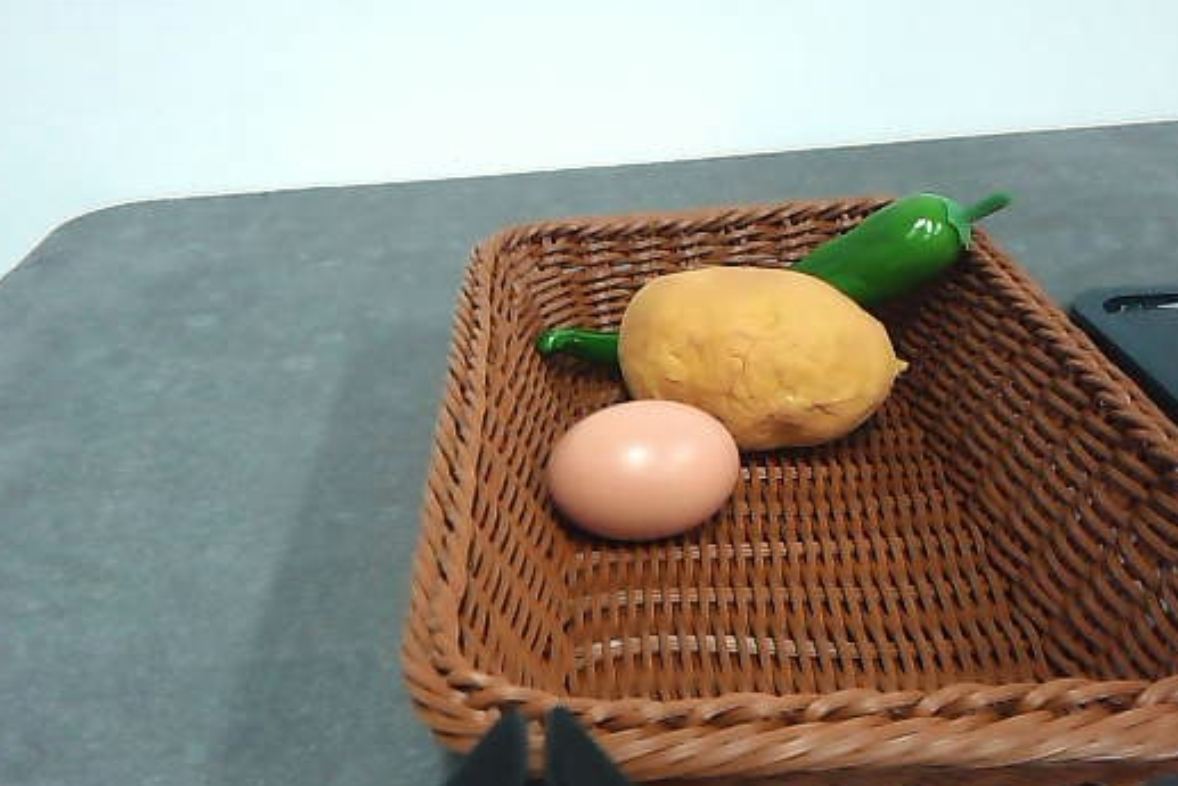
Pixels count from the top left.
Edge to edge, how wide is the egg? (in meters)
0.058 meters
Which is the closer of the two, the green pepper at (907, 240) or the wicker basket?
the wicker basket
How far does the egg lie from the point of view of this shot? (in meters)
0.305 meters
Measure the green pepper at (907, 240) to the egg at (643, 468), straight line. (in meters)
0.147 meters
